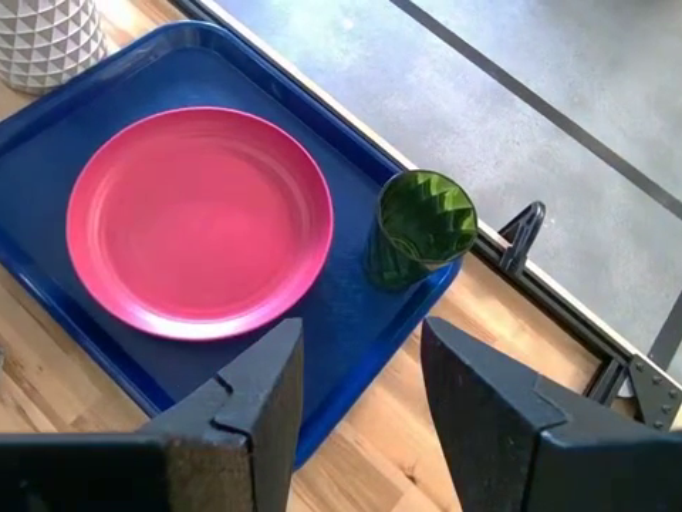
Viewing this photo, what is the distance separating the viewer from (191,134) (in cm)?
48.8

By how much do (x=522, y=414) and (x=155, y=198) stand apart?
463mm

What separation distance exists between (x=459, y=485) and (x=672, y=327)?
1.837 metres

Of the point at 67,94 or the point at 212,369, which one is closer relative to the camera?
the point at 212,369

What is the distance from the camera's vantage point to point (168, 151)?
47.7cm

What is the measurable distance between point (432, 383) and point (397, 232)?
1.275 ft

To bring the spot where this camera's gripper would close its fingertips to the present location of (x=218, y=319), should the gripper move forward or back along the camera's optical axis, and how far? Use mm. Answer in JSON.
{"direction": "forward", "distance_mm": 319}

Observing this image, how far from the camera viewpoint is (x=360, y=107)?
168.8cm

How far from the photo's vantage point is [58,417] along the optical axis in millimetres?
388

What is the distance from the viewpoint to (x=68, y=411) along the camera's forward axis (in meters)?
0.392

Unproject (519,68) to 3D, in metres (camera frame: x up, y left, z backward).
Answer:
(0.768, -0.730, -1.916)

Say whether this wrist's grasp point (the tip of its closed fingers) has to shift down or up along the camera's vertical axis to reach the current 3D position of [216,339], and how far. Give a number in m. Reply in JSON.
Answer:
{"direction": "down", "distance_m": 0.055}

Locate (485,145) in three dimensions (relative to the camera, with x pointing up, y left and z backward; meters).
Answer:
(0.407, -0.530, -1.723)

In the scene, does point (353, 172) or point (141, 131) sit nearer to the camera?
point (141, 131)

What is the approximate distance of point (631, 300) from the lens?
157.2 cm

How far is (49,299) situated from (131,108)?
23.7cm

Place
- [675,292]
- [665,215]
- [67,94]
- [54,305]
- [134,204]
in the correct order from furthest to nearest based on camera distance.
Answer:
1. [665,215]
2. [675,292]
3. [67,94]
4. [134,204]
5. [54,305]

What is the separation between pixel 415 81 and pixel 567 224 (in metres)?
0.769

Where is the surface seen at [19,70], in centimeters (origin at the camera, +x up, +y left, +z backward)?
(19.3, 33.5, -46.3)

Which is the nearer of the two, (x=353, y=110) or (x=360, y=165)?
(x=360, y=165)

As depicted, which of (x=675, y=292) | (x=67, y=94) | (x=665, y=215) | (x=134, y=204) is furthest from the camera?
(x=665, y=215)

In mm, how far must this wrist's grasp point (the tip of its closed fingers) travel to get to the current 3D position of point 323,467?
350

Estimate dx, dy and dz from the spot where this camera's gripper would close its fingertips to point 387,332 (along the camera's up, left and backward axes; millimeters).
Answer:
(-57, -39, -357)

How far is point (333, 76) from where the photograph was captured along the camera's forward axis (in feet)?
5.656

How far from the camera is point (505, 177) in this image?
1682mm

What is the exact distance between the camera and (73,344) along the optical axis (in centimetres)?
41.3

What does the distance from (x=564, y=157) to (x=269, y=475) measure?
6.396 ft
